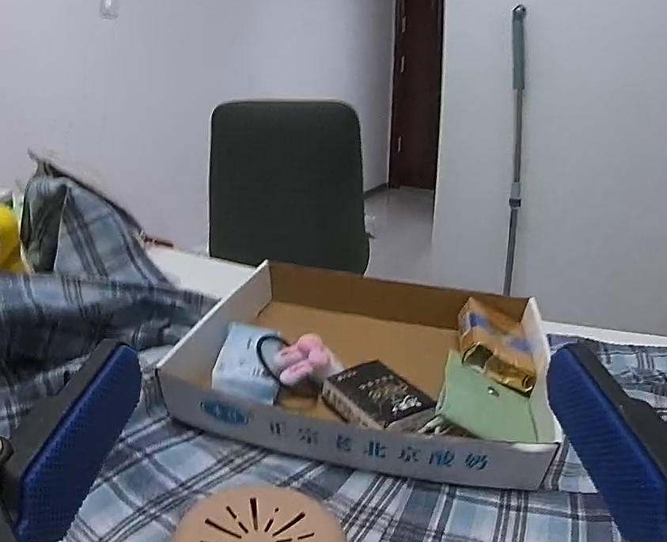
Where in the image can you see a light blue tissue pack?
(244,373)

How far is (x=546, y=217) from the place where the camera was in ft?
4.248

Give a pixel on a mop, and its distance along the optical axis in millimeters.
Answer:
(517, 143), 1257 millimeters

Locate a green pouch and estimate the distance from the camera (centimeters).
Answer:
(489, 404), 27.8 centimeters

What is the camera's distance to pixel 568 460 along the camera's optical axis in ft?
0.880

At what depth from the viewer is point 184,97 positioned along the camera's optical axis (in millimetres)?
2086

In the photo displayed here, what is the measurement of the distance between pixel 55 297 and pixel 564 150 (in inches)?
50.29

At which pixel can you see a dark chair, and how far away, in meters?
(287, 183), 1.110 meters

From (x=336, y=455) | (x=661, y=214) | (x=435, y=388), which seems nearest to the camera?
(x=336, y=455)

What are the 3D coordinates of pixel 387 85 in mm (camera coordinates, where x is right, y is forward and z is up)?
(471, 4006, 1604)

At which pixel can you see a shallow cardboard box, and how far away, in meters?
(366, 436), 0.255 meters

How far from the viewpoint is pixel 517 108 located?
4.018ft

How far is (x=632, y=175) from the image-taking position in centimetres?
113.5

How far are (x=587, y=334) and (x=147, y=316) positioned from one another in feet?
1.294

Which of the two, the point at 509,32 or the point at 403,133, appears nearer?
the point at 509,32

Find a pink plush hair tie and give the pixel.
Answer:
(303, 358)

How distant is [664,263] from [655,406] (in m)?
1.127

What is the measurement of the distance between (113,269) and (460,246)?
121.8 cm

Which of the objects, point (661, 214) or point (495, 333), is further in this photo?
point (661, 214)

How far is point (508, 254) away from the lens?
137.0 centimetres

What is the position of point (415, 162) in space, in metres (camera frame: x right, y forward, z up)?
(0.729, 4.183, 0.949)

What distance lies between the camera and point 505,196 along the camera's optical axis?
1.337 metres

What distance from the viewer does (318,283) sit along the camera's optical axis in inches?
17.17
